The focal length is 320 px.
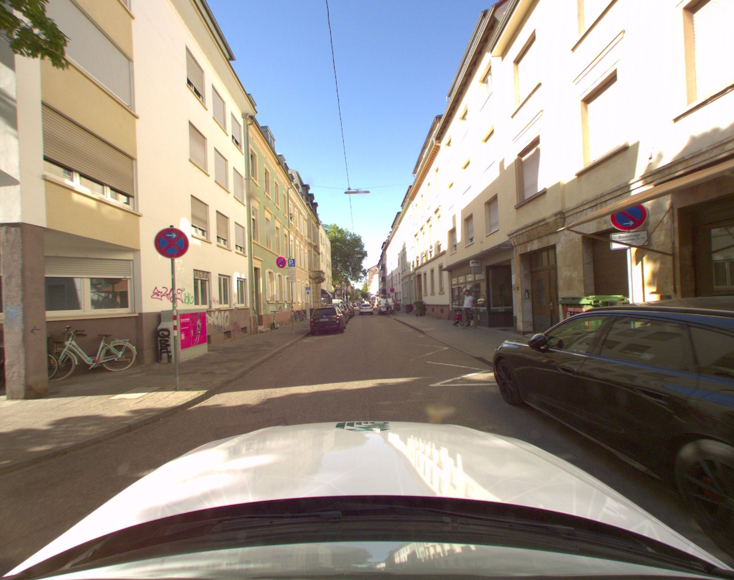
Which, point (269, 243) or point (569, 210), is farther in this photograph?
point (269, 243)

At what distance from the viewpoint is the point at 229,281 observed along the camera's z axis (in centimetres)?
1461

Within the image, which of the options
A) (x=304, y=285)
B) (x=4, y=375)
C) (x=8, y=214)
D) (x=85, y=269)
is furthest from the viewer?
(x=304, y=285)

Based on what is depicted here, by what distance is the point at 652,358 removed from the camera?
2.54m

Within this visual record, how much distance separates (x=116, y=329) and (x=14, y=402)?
3.03m

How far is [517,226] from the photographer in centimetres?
1177

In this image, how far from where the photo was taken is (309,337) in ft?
54.2

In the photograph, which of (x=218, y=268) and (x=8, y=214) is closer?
(x=8, y=214)

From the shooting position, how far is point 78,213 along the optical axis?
668 centimetres

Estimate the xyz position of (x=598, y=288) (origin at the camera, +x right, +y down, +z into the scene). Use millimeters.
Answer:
(5886, -34, 8444)

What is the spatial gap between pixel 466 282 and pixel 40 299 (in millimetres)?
16722

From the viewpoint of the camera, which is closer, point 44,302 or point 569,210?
point 44,302

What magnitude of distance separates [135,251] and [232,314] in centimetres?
633

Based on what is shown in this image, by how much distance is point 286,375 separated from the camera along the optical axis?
7366 millimetres

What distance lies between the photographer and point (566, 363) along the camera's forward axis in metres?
3.32

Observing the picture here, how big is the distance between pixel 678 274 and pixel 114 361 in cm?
1225

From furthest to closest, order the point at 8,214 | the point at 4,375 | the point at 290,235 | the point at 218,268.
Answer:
the point at 290,235
the point at 218,268
the point at 4,375
the point at 8,214

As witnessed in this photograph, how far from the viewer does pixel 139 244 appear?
8507 mm

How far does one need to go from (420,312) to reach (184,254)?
2421cm

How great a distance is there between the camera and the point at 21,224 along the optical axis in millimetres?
5586

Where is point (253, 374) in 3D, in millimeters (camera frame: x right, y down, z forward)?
(-2740, 2018, 7687)

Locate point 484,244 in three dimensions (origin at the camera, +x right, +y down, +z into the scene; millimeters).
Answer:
(5299, -1998, 14827)

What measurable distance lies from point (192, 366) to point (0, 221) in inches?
181
